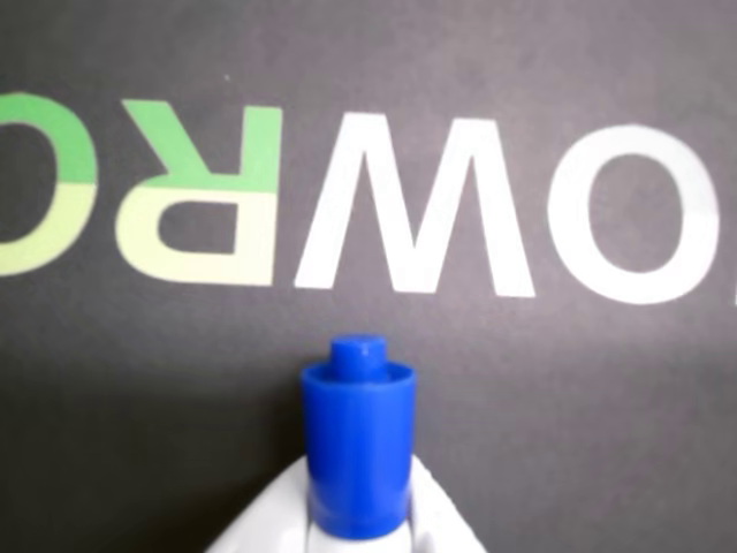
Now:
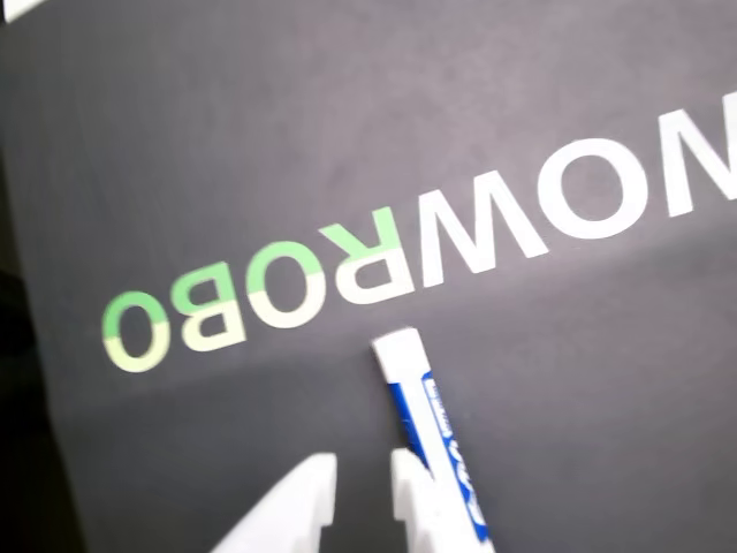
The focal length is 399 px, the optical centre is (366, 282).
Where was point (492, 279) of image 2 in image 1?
[423, 313]
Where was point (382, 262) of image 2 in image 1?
[230, 209]
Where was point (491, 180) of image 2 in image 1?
[481, 135]
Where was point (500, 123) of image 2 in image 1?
[525, 44]
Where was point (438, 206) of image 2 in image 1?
[373, 144]
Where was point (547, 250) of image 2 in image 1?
[533, 293]
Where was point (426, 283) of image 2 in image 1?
[299, 280]
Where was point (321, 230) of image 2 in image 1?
[129, 105]
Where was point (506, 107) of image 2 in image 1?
[543, 22]
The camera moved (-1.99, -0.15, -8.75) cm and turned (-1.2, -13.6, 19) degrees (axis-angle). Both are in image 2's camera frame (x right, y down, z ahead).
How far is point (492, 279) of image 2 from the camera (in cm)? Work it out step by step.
In image 1: (423, 313)
Lens distortion: small
Corrected for the turn = (423, 313) rotated by (1.2, 13.6, -19) degrees = (529, 269)
Shift in x = 529 - 492 = 37 px
Pixels from centre = 529 - 366 = 163 px
Depth = (focal length × move right - pixels from centre × move ahead) / shift = (399 × (-1.99) - 163 × (-8.75)) / 37 = (-794.01 - (-1426.25)) / 37 = 632.24 / 37 = 17.1 cm
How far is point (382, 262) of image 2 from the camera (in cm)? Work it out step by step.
In image 1: (230, 209)
Lens distortion: small
Corrected for the turn = (230, 209) rotated by (1.2, 13.6, -19) degrees = (311, 235)
Shift in x = 311 - 382 = -71 px
Pixels from centre = 311 - 366 = -55 px
Depth = (focal length × move right - pixels from centre × move ahead) / shift = (399 × (-1.99) - (-55) × (-8.75)) / (-71) = (-794.01 - 481.25) / (-71) = -1275.26 / (-71) = 18.0 cm
